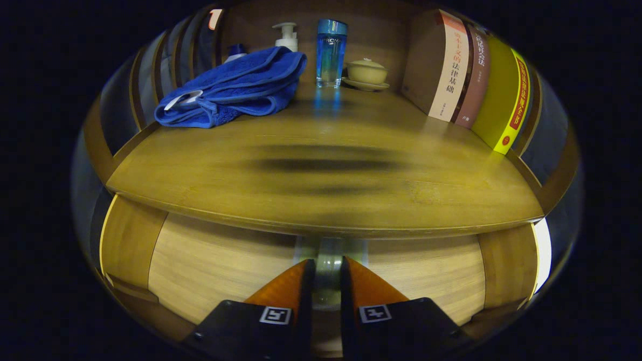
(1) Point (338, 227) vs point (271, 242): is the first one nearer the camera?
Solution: yes
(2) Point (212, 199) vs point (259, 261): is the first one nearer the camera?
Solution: yes
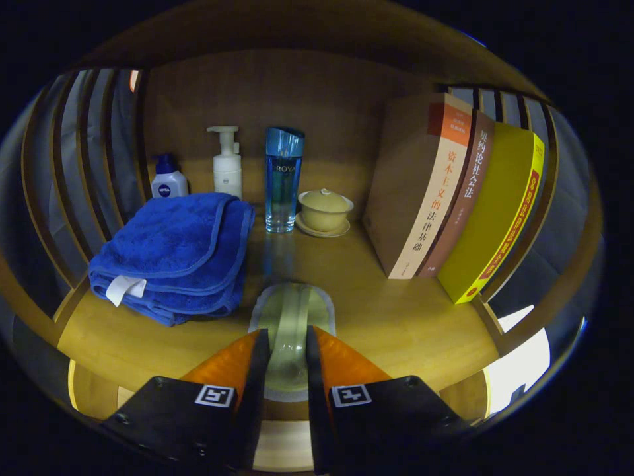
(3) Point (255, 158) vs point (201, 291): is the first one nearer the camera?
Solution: no
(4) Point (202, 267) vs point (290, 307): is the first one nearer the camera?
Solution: no
